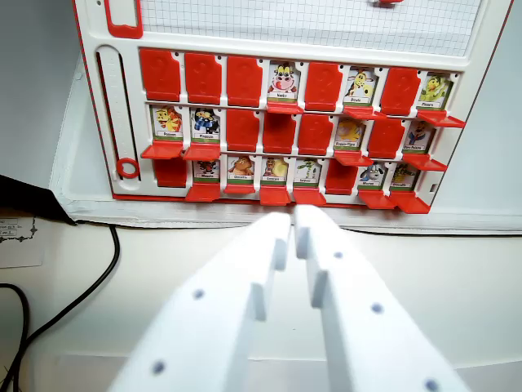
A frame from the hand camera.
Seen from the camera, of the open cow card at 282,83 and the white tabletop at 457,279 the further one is the white tabletop.
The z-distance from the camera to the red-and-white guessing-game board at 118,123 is 23 cm.
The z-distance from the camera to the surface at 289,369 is 26 cm.
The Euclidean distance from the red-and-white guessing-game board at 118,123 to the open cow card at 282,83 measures 14 cm.
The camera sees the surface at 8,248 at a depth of 26 cm.
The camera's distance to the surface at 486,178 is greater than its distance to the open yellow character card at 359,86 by 7 cm.
